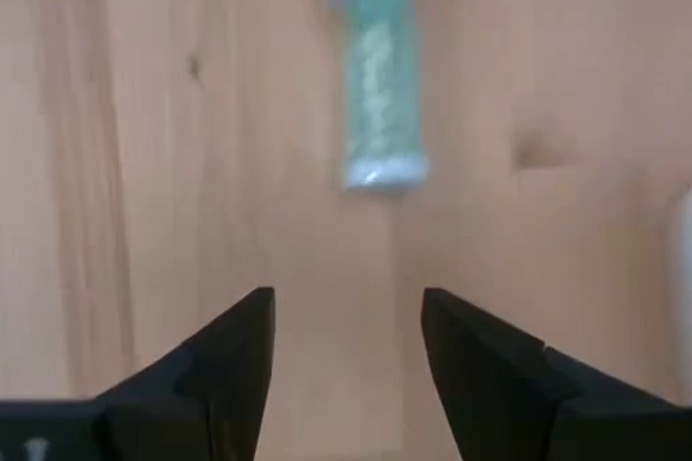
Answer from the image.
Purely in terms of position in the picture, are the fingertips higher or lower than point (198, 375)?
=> Higher.
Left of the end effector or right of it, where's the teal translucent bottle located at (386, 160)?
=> Right.
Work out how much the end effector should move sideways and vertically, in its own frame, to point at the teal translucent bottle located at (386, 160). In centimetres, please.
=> Right 1.4 centimetres, up 2.3 centimetres.
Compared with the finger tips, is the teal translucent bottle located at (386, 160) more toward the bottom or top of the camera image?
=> Top.
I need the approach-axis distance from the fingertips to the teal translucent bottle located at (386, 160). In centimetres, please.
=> 5.7 centimetres.
